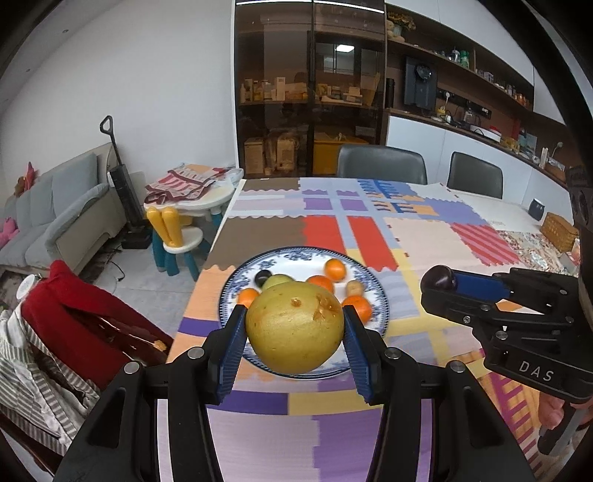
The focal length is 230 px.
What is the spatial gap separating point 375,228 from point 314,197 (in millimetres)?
191

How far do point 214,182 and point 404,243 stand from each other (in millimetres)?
1171

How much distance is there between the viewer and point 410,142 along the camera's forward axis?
3.459 ft

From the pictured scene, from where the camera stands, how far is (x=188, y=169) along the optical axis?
1371 millimetres

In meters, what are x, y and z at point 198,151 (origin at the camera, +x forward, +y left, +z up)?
(1.445, 0.697, 0.739)

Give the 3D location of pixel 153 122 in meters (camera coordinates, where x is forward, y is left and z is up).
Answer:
(1.258, 1.049, 0.968)

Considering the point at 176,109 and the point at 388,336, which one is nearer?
the point at 388,336

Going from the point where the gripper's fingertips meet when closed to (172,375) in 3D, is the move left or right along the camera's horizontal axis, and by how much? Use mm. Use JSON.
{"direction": "left", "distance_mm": 41}

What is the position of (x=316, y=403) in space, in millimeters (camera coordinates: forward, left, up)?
(189, -23, -150)

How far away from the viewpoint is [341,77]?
3.636 ft

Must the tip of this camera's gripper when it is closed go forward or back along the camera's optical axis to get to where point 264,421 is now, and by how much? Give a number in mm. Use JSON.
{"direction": "forward", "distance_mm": 43}

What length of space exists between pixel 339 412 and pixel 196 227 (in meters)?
1.354

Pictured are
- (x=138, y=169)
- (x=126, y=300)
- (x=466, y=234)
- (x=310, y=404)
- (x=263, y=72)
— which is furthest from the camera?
(x=138, y=169)

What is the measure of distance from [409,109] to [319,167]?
0.862 metres

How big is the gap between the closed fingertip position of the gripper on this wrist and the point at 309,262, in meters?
0.223

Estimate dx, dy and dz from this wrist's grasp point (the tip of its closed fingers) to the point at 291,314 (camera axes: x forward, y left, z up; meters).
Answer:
(-0.040, 0.001, 0.009)

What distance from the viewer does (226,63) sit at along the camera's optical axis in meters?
1.068

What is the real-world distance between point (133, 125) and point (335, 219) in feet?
5.868

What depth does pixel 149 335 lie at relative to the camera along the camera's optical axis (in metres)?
0.276

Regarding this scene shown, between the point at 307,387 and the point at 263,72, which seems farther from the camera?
the point at 263,72

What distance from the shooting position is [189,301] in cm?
28.5

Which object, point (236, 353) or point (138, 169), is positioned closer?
point (236, 353)

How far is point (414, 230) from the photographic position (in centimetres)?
44.9

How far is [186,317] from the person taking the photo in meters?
0.265

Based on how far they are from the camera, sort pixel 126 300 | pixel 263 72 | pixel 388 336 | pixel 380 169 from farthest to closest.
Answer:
1. pixel 126 300
2. pixel 263 72
3. pixel 380 169
4. pixel 388 336

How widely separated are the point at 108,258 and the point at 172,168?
936mm

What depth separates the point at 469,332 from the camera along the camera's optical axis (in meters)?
0.238
